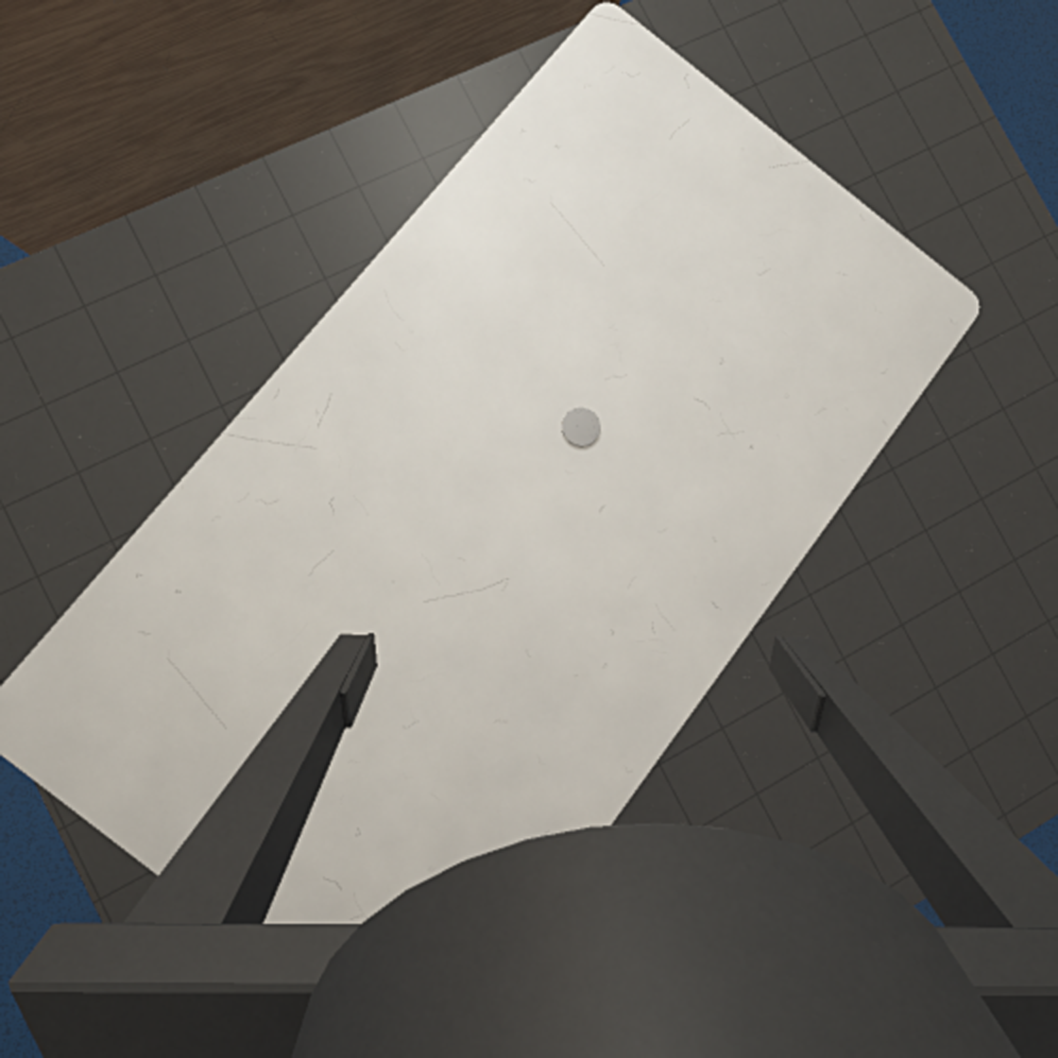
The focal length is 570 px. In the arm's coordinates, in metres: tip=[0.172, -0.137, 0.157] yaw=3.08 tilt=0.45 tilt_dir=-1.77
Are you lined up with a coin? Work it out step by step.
Coin: at (580, 426)
Going straight down, the gripper lands at: (514, 595)
Gap right in the picture ≈ 0.041 m
Gap up in the picture ≈ 0.109 m
Picture right, in the arm's axes = (cos(yaw), sin(yaw)) = (cos(3.08), sin(3.08)) = (-0.998, 0.062)
Picture up, in the arm's axes = (-sin(yaw), cos(yaw)) = (-0.062, -0.998)
Move = gap right * picture right + gap up * picture up = 0.041 * (-0.998, 0.062) + 0.109 * (-0.062, -0.998) = (-0.048, -0.106) m
New position = tip + move = (0.172, -0.137) + (-0.048, -0.106) = (0.124, -0.243) m
Distance to move = sqrt((-0.048)^2 + (-0.106)^2) = 0.116 m
Lined up (within 0.02 m)? 0.116 >= 0.02, so no
